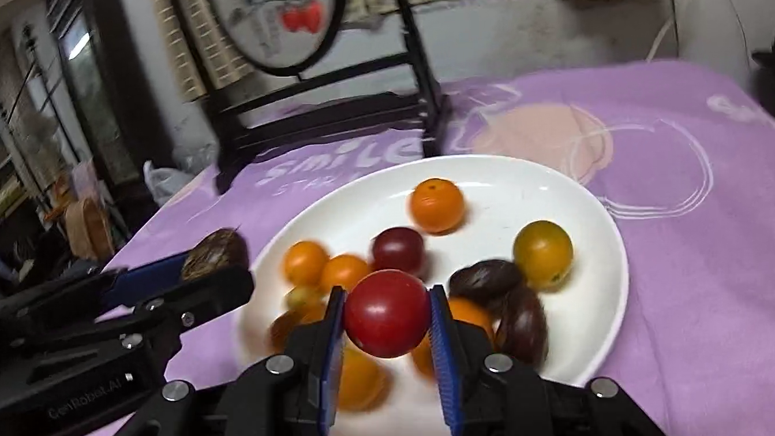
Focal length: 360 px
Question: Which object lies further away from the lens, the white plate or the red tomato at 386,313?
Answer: the white plate

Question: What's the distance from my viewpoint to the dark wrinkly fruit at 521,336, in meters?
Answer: 0.144 m

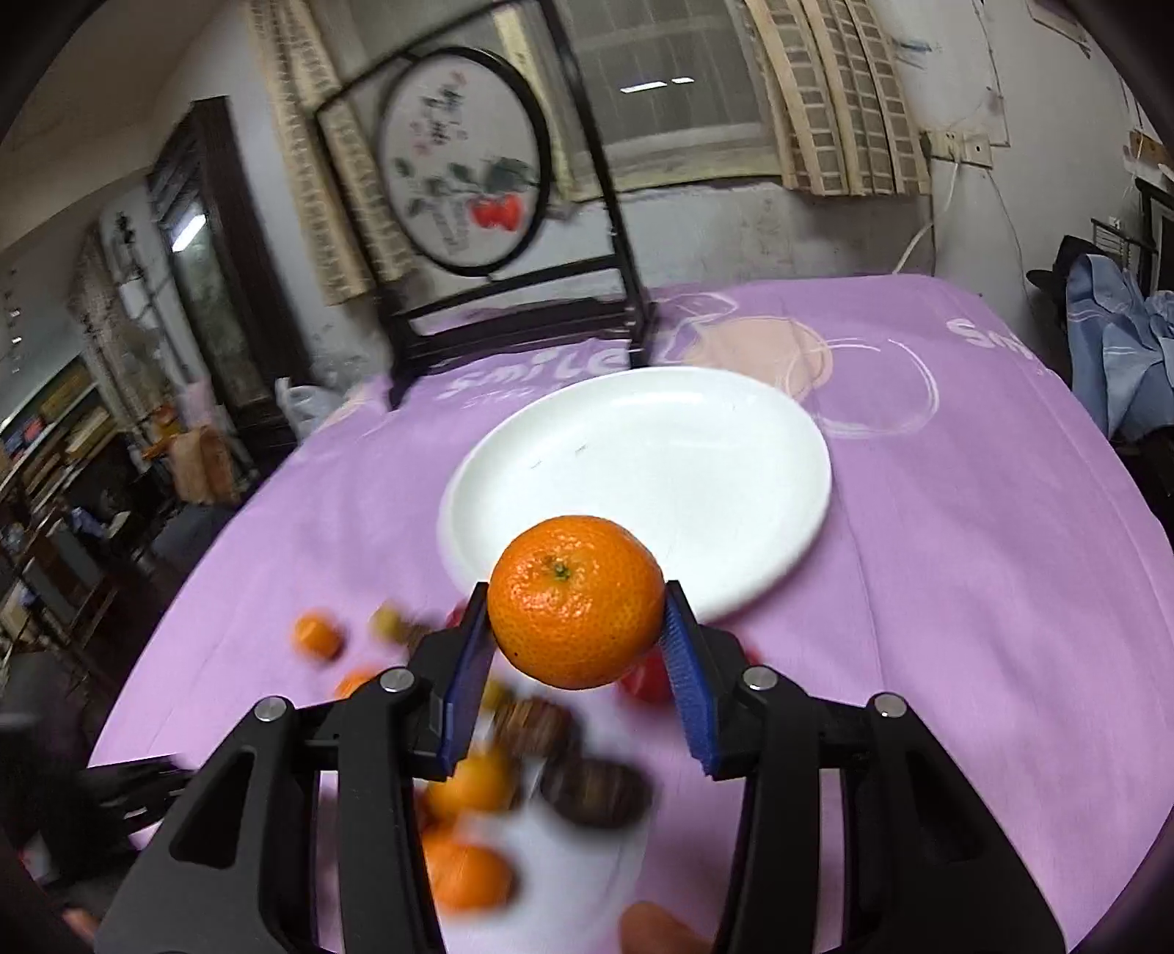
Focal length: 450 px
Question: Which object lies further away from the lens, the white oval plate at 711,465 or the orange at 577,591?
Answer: the white oval plate

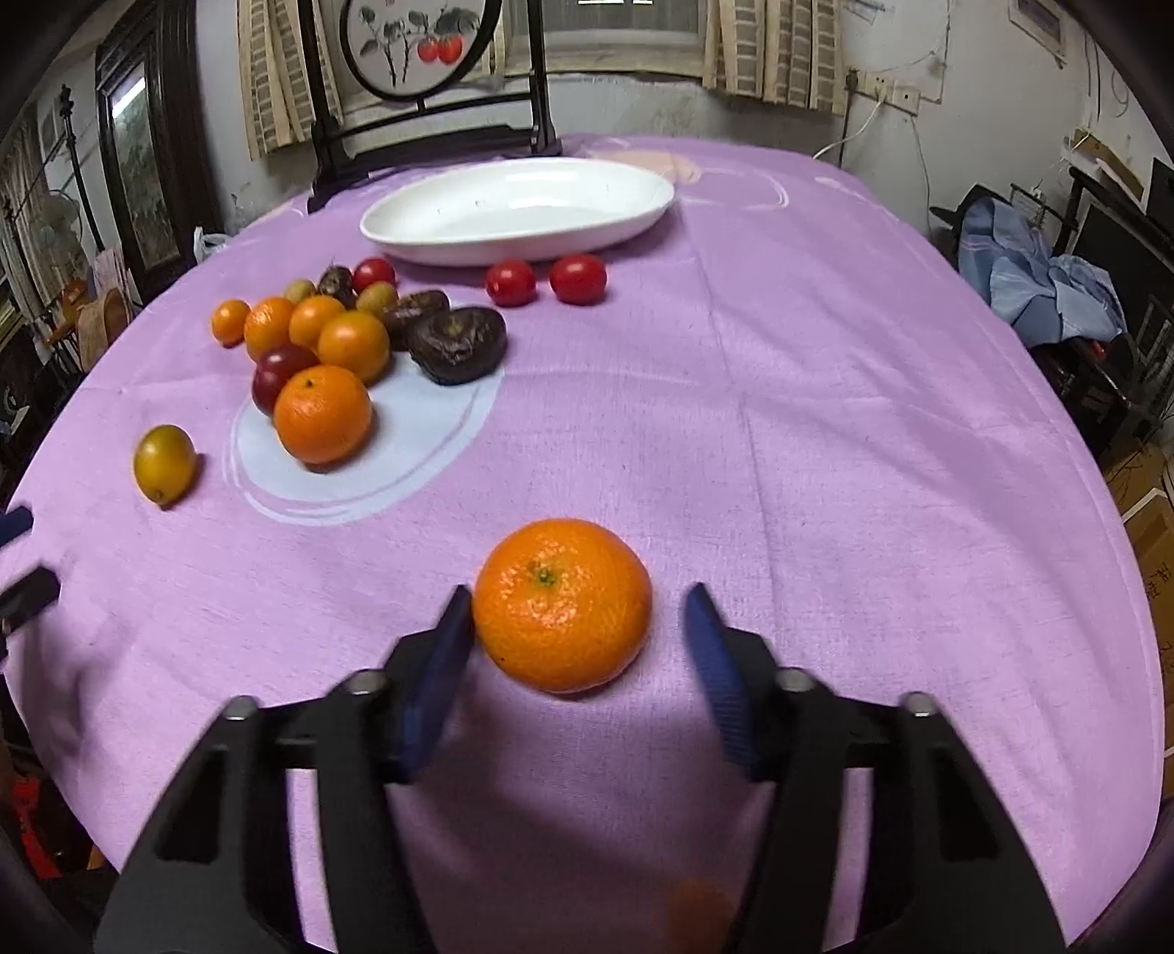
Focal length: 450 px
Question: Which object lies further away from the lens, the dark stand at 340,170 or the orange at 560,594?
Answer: the dark stand

